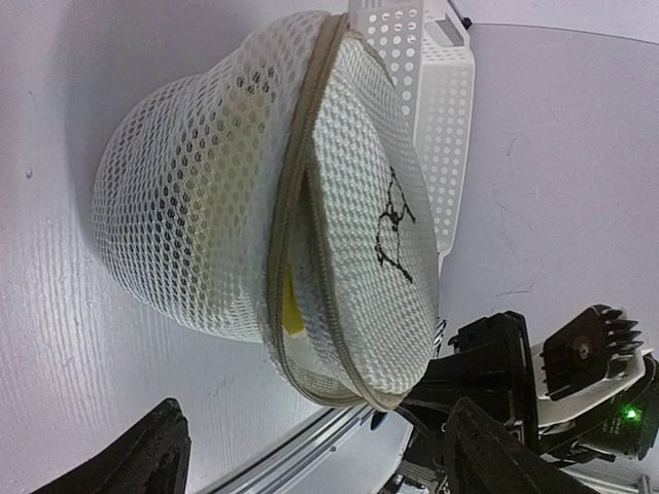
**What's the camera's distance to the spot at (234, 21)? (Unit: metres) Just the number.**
0.216

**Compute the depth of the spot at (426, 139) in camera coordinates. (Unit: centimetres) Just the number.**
49.1

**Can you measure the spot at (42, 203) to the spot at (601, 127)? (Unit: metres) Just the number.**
0.883

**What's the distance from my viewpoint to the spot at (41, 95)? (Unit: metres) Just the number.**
0.132

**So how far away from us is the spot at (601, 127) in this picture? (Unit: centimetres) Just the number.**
55.7

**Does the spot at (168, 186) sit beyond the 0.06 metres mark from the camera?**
yes

